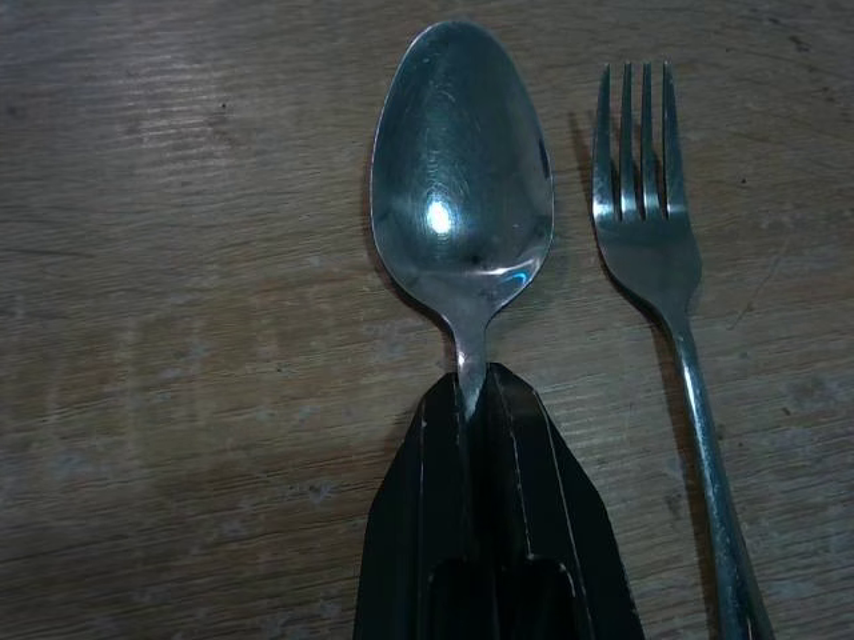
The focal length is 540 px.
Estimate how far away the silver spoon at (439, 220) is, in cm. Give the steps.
True size ≈ 3.8 cm
Edges: (370, 220), (553, 220)
Size in pixels = 553 − 370 = 183 px
Distance = focal length × true size ÷ size in pixels = 540 × 3.8 ÷ 183 = 11.2 cm
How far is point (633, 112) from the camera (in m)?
0.135
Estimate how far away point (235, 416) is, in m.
0.107
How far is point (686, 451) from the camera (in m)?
0.111
